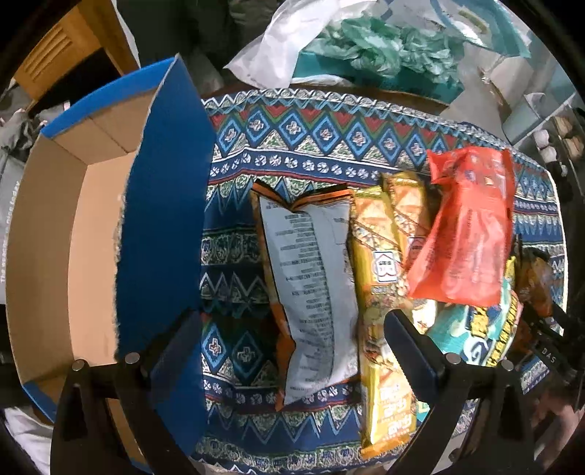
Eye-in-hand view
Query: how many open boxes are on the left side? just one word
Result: one
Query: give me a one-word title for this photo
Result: packets
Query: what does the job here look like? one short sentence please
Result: it looks like packets are being sorted or packed into a box.
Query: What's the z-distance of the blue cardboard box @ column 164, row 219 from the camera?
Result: 12.3 cm
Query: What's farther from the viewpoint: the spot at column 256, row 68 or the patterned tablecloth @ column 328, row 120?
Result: the spot at column 256, row 68
